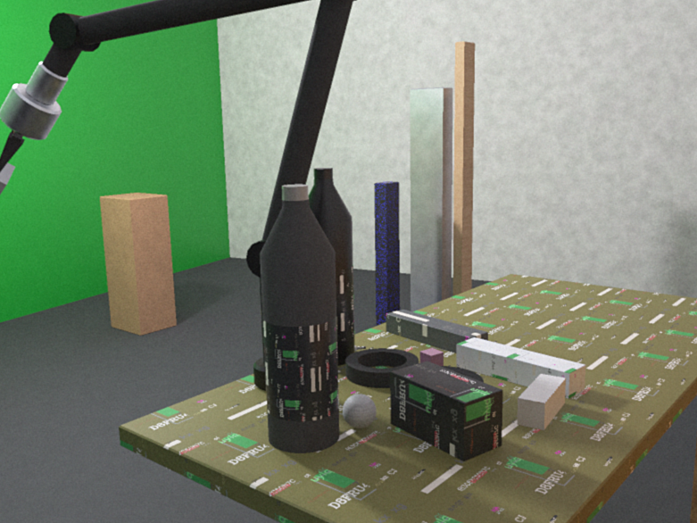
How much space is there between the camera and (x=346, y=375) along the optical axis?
106.4 centimetres

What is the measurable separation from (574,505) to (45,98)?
96.6 cm

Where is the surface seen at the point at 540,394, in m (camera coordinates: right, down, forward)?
(0.244, 0.169, 0.894)

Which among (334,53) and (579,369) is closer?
(334,53)

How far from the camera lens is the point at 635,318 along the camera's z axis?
1.346 meters

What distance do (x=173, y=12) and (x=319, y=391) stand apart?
0.575m

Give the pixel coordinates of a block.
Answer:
(432, 356)

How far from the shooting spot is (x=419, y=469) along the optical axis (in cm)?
78.3

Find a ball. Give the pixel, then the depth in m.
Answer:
(359, 410), 0.869 m

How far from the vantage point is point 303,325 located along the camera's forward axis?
2.609ft

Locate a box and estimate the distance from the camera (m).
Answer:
[518,364], 1.019 m

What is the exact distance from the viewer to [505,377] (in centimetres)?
103.8

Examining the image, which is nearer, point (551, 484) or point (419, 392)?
point (551, 484)

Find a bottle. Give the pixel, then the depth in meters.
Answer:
(300, 329), 0.796 meters

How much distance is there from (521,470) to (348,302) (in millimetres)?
422

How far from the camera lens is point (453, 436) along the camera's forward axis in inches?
31.66

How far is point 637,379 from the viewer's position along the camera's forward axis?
1.034 m

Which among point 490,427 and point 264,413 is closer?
point 490,427

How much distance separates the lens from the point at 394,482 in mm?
755

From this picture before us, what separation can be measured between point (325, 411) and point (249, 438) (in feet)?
0.366

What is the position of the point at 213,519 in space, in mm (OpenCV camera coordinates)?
(-368, 706, 1915)
